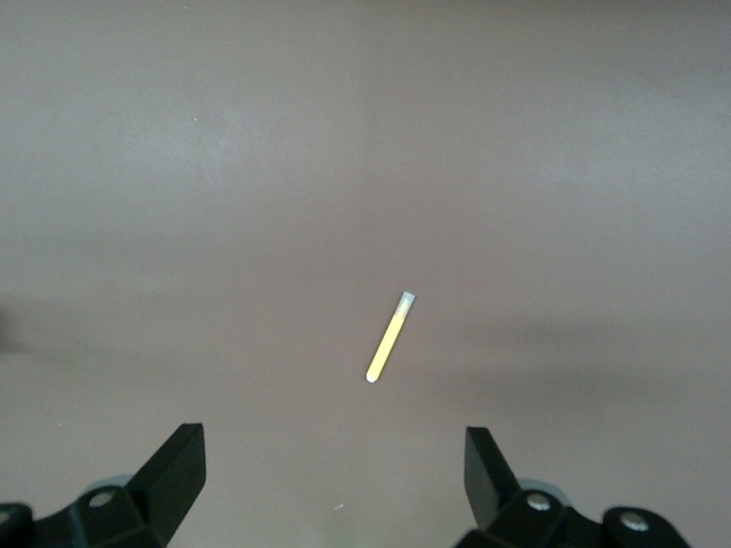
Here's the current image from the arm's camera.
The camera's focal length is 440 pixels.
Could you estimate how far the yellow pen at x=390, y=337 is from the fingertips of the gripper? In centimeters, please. 44 cm.
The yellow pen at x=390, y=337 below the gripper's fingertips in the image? No.
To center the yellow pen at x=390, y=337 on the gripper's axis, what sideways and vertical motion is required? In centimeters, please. Right 4 cm; down 7 cm.
